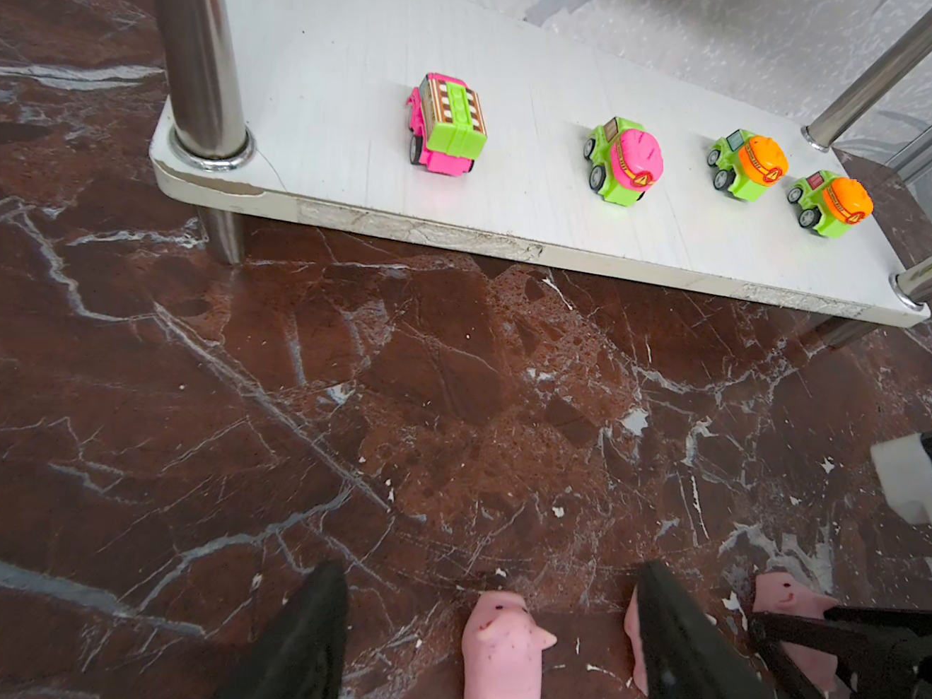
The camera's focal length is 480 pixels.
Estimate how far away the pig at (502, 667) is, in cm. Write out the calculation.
True span: about 3.0 cm
Opposite edges: (464, 658), (541, 678)
Apparent span = sqrt((541 - 464)^2 + (678 - 658)^2) = 80 px
Depth = focal length * true span / apparent span = 480 * 3.0 / 80 = 18.0 cm
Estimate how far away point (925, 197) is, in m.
0.685
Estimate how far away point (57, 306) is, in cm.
20.7
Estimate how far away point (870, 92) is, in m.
0.396
